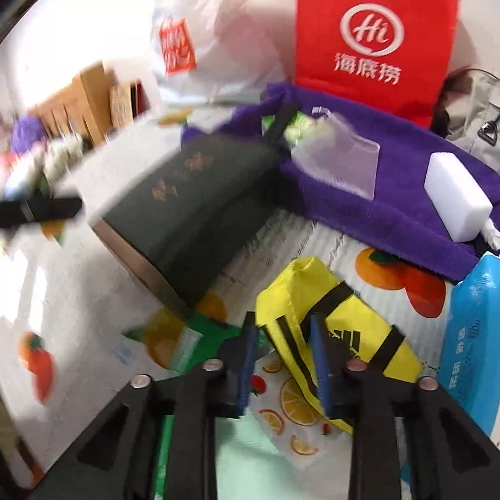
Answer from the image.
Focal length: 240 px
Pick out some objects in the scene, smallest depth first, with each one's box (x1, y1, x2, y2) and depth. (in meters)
1. black box: [92, 134, 279, 318]; 0.116 m
2. green plastic package: [124, 313, 269, 500]; 0.146 m
3. white sponge: [424, 153, 493, 243]; 0.159 m
4. clear plastic bag: [292, 113, 380, 200]; 0.228 m

